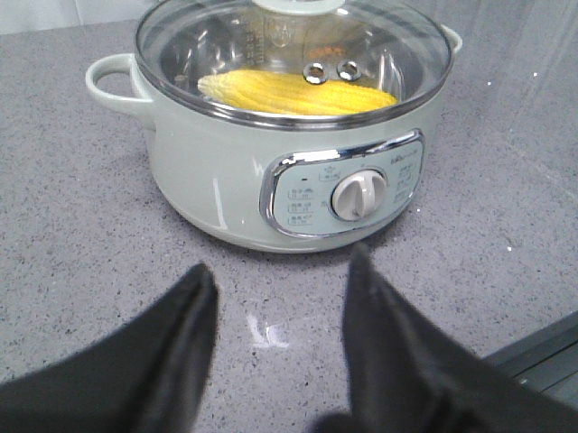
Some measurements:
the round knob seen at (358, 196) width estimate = 0.038 m
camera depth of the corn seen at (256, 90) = 0.375 m
